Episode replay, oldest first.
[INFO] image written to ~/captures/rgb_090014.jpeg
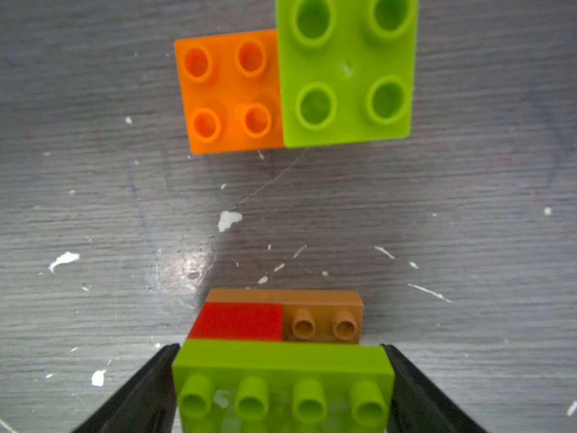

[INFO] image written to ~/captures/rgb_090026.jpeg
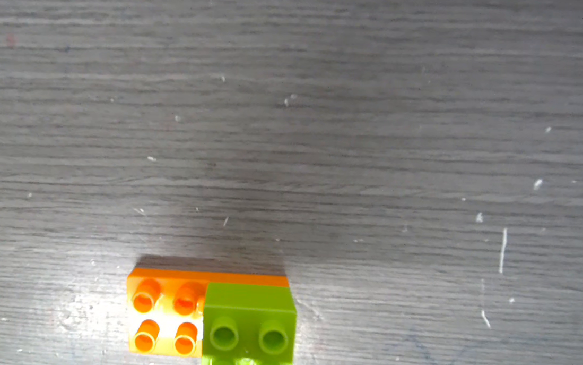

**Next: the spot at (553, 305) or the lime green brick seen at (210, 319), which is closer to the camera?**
Closer: the lime green brick seen at (210, 319)

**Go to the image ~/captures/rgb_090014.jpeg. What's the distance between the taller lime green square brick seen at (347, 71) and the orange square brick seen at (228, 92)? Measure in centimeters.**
roughly 3.7 cm

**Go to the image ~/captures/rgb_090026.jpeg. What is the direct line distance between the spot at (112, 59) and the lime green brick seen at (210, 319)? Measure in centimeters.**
Somewhere around 9.2 cm.

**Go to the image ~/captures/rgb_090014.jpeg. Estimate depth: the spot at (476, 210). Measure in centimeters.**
It's roughly 9.1 cm from the lens.

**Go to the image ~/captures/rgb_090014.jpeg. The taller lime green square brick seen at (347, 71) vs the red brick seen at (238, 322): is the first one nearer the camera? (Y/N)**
Y

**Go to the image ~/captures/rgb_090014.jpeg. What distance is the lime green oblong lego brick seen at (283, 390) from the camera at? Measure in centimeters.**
Close to 7.1 cm.

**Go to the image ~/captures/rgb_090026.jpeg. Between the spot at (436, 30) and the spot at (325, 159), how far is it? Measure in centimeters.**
Around 5.1 cm, point to point.

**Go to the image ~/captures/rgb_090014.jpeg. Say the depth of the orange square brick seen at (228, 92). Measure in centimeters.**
It's 7.3 cm away.

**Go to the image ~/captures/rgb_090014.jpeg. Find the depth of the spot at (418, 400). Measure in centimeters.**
Roughly 7.1 cm.

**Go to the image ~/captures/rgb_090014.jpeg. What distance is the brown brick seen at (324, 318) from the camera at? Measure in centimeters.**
Roughly 9.4 cm.

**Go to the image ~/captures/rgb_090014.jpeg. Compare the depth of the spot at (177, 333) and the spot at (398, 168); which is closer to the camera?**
It's the spot at (398, 168).

